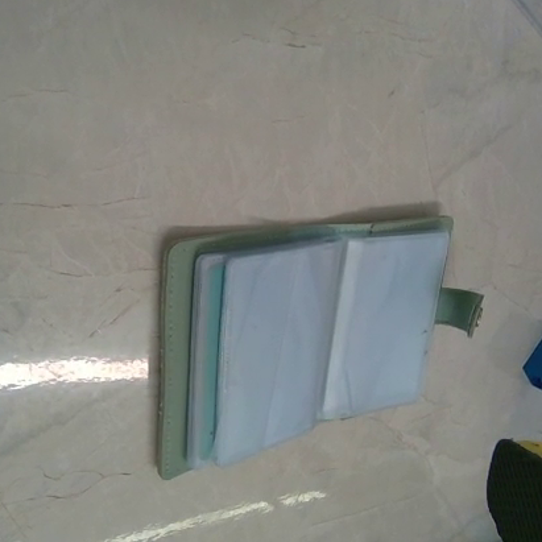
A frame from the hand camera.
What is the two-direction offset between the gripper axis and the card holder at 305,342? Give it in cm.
right by 3.2 centimetres / down by 5.6 centimetres
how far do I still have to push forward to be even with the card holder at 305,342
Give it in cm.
12.4 centimetres
